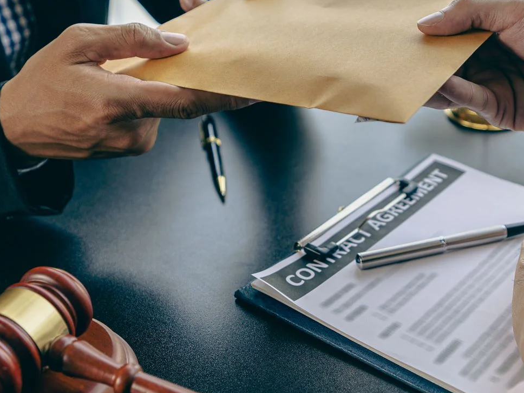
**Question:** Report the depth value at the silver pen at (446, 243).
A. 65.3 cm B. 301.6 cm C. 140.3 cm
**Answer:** A

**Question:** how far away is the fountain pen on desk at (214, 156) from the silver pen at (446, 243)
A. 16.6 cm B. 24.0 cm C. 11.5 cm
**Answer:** B

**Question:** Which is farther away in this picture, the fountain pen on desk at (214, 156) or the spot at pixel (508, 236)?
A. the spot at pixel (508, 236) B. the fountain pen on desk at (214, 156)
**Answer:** B

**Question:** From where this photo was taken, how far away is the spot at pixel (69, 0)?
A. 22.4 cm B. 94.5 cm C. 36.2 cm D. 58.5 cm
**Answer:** B

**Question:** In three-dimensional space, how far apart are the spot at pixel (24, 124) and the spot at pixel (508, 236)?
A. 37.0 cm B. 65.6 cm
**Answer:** A

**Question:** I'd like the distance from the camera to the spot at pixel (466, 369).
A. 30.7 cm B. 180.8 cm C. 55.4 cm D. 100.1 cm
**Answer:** C

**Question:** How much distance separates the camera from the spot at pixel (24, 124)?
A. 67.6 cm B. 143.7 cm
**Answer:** A

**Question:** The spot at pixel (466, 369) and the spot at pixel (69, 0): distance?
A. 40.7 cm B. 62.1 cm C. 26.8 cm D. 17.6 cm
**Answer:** B

